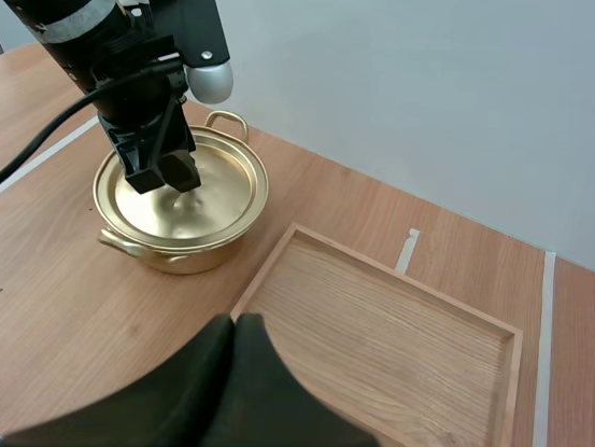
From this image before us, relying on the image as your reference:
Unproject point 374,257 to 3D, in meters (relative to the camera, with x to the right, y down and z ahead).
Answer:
(0.088, 0.039, 0.477)

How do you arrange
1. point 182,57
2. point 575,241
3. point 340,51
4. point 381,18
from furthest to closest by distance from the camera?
1. point 575,241
2. point 340,51
3. point 381,18
4. point 182,57

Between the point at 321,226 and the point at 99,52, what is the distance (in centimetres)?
31.1

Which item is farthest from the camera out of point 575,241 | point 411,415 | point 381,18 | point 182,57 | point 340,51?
point 575,241

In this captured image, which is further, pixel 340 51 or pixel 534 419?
pixel 340 51

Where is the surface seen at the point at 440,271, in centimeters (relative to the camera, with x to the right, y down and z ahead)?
(16.2, 5.5, 47.8)

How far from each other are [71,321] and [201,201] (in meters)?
0.162

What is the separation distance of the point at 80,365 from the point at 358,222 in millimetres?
328

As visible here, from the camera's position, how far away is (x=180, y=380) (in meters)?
0.072

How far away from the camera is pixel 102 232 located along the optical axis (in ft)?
1.108

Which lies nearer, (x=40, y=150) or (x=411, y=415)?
(x=411, y=415)

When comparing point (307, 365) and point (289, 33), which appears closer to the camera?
point (307, 365)

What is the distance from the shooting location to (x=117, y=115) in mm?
289

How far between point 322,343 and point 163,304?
158 millimetres

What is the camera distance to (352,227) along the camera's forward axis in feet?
1.644

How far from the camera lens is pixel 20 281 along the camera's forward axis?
39.3cm

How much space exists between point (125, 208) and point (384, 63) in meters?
0.307

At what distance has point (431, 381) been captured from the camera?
386 mm

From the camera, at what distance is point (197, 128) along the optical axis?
461mm

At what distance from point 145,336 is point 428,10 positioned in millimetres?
406

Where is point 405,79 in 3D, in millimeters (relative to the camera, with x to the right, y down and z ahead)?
(116, -156, 452)

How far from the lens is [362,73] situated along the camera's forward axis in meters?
0.469

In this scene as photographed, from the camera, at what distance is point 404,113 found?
0.481 m
